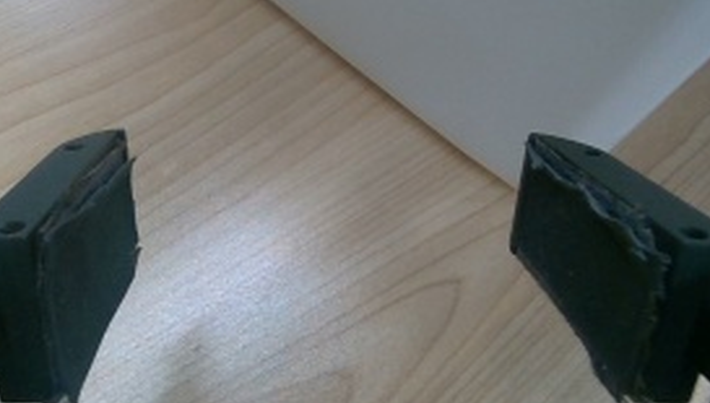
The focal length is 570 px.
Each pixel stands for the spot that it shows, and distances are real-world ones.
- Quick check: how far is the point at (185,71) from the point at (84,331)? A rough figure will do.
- About 11 cm, straight-line.
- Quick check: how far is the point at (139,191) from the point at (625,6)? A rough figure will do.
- About 13 cm, straight-line.
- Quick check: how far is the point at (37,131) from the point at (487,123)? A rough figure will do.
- About 13 cm, straight-line.
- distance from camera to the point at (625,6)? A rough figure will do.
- About 12 cm from the camera.
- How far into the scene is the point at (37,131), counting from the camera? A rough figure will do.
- Maybe 16 cm.
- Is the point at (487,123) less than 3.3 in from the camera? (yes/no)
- no
